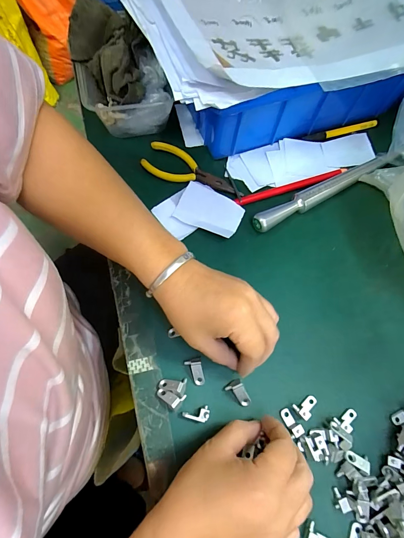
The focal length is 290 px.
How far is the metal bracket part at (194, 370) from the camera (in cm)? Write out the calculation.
Edges: (192, 358), (197, 385)
Real size across the view ≈ 2.6 cm
Size in pixels = √((197 - 192)² + (385 - 358)²) = 27 px
Depth = focal length · real size / size in pixels = 290 · 2.6 / 27 = 27.9 cm
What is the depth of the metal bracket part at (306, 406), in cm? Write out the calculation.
Edges: (295, 412), (316, 399)
Real size across the view ≈ 2.3 cm
Size in pixels = √((316 - 295)² + (412 - 399)²) = 25 px
Depth = focal length · real size / size in pixels = 290 · 2.3 / 25 = 26.7 cm
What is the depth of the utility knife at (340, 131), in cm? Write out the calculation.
Edges: (302, 139), (378, 121)
Real size across the view ≈ 10.7 cm
Size in pixels = √((378 - 302)² + (139 - 121)²) = 78 px
Depth = focal length · real size / size in pixels = 290 · 10.7 / 78 = 39.8 cm
